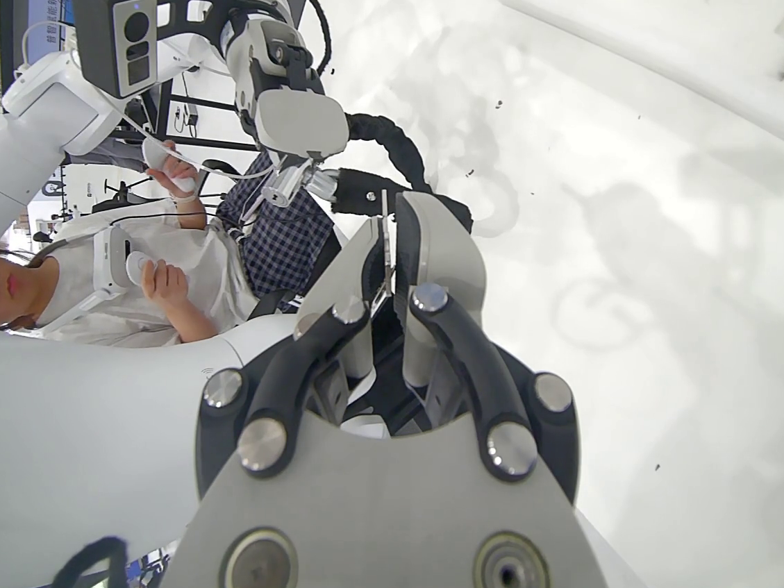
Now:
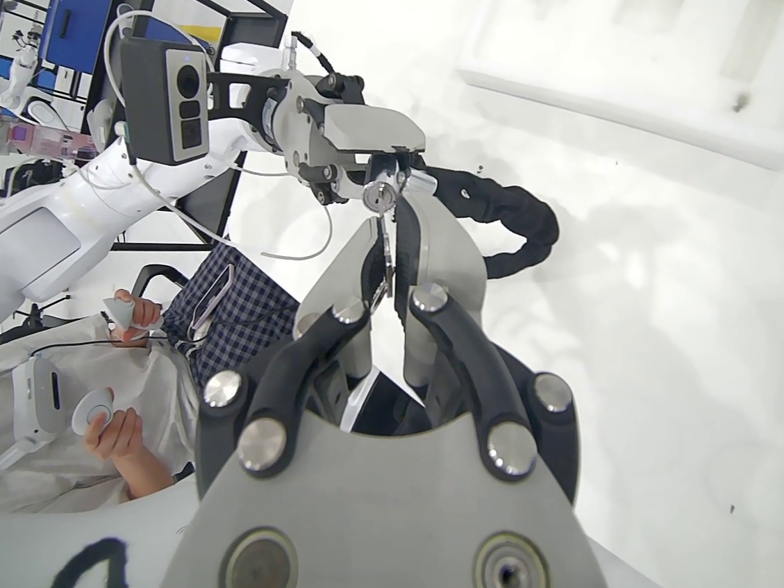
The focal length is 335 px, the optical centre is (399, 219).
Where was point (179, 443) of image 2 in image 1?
[228, 309]
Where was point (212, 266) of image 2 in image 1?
[260, 167]
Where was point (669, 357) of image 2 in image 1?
[637, 320]
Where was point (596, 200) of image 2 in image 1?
[607, 155]
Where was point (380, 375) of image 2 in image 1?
hidden
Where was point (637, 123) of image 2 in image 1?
[669, 75]
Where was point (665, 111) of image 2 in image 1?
[699, 66]
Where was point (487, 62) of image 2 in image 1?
out of view
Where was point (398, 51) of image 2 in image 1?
out of view
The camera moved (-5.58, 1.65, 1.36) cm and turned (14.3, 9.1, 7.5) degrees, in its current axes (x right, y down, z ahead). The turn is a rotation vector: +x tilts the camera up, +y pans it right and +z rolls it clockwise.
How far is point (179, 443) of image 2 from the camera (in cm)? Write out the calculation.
Same point in image 1: (228, 309)
Lens distortion: too large to triangulate
Depth ~ 63.3 cm
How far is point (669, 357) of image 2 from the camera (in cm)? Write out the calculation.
Same point in image 1: (637, 320)
Lens distortion: too large to triangulate
Depth ~ 27.6 cm
